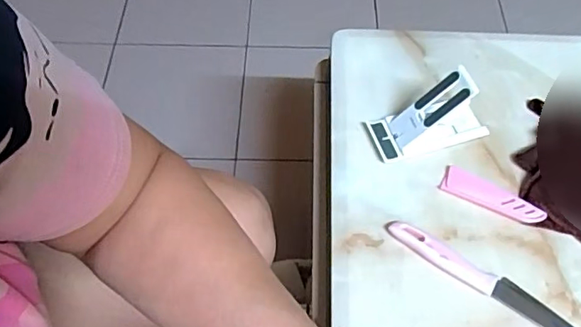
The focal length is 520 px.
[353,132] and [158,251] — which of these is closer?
[158,251]

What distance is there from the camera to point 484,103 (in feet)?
1.855

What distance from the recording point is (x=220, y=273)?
1.049ft

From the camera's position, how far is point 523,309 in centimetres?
45.5

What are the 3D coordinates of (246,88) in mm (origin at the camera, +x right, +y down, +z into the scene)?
(-91, -156, 1087)

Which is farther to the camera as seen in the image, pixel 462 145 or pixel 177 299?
pixel 462 145

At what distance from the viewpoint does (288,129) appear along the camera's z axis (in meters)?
1.031

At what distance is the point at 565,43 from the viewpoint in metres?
0.605

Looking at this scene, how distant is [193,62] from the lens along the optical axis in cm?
115.6

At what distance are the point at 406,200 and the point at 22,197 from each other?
353 mm

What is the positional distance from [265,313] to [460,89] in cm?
30.2

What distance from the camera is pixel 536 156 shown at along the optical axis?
521 millimetres

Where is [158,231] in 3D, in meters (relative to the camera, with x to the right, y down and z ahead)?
(-0.084, 0.043, 0.331)

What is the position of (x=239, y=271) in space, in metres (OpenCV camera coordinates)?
(-0.032, 0.067, 0.322)

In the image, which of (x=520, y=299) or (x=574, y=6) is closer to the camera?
(x=520, y=299)

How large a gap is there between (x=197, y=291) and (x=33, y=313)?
90 millimetres

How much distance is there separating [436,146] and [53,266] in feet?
1.228

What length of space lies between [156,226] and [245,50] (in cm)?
88.1

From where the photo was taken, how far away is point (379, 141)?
545 mm

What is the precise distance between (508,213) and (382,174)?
0.407 feet

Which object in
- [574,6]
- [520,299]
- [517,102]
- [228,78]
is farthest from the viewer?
[574,6]

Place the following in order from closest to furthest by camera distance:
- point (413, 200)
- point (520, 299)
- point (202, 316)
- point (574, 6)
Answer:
1. point (202, 316)
2. point (520, 299)
3. point (413, 200)
4. point (574, 6)

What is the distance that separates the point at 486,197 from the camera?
503 millimetres
